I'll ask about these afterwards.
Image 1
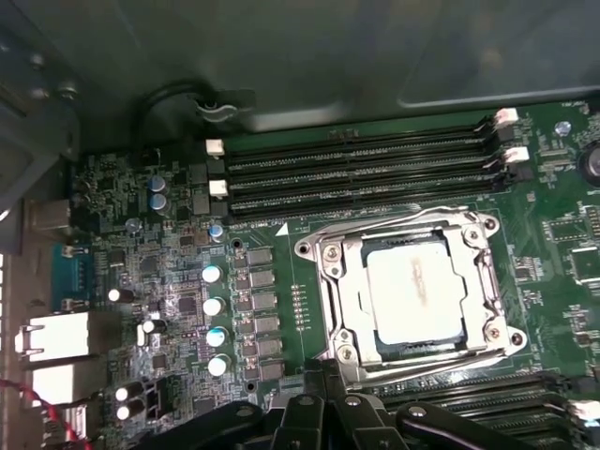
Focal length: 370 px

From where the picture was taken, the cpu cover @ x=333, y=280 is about 17.3 cm away.
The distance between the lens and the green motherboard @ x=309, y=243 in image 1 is 18.1 cm.
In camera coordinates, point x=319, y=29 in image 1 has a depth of 13.2 cm.
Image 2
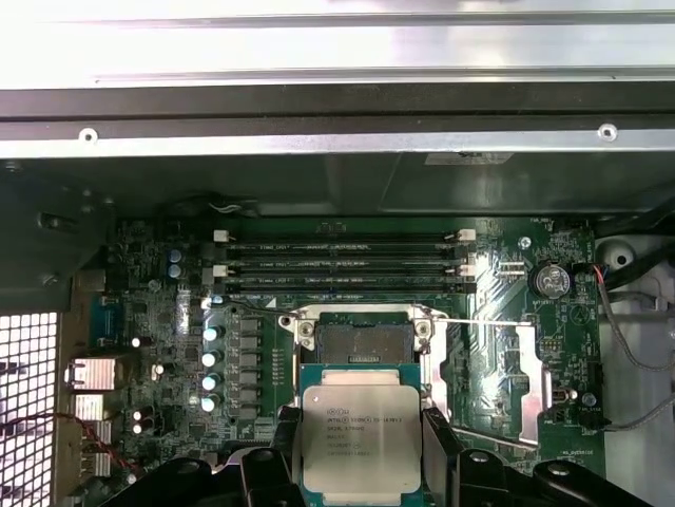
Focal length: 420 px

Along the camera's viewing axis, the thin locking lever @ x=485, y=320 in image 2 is 25.2 cm out.
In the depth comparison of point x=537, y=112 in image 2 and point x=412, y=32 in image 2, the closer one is point x=537, y=112 in image 2.
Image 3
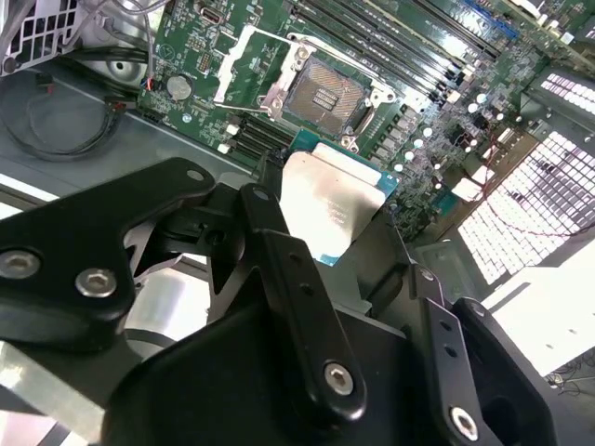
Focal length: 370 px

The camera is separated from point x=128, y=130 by 30.3 cm.
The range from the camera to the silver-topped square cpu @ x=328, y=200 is 16.3 cm.
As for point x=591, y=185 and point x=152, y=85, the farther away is point x=152, y=85.
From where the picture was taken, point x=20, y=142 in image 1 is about 12.1 cm away.
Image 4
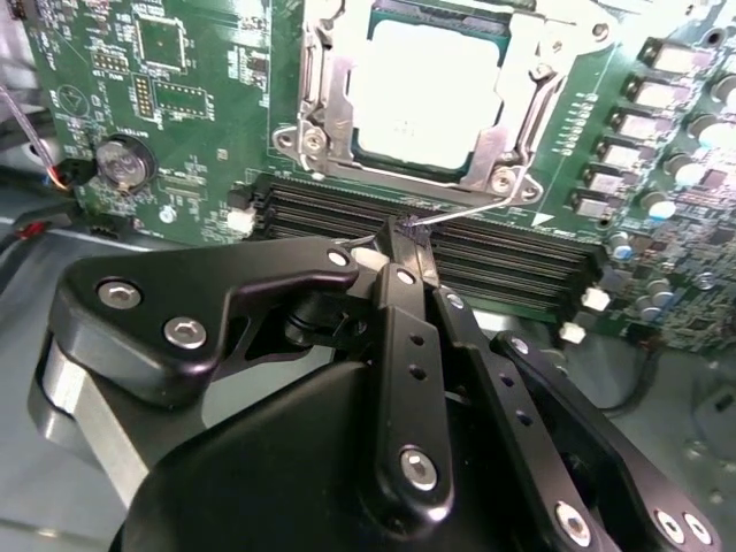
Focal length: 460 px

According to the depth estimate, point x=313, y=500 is 6.0 cm from the camera.
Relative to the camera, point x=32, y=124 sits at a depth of 19.8 cm.
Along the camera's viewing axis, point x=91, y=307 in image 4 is 6.9 cm out.
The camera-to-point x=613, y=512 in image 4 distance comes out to 8.3 cm.
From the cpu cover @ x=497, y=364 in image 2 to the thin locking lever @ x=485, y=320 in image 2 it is 2.7 cm.
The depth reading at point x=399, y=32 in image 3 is 28.2 cm.
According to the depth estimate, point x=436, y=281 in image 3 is 11.8 cm from the camera.
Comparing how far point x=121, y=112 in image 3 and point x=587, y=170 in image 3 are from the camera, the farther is point x=121, y=112 in image 3.
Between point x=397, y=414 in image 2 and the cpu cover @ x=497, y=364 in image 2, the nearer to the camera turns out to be point x=397, y=414 in image 2.
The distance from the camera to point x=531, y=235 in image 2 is 25.6 cm.
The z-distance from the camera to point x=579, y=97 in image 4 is 14.7 cm.
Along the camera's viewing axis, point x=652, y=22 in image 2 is 28.0 cm out.
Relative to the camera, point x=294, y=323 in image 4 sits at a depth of 11.0 cm.
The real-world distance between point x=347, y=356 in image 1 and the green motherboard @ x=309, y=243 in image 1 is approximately 5.5 cm.
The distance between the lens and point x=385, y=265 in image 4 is 12.4 cm.
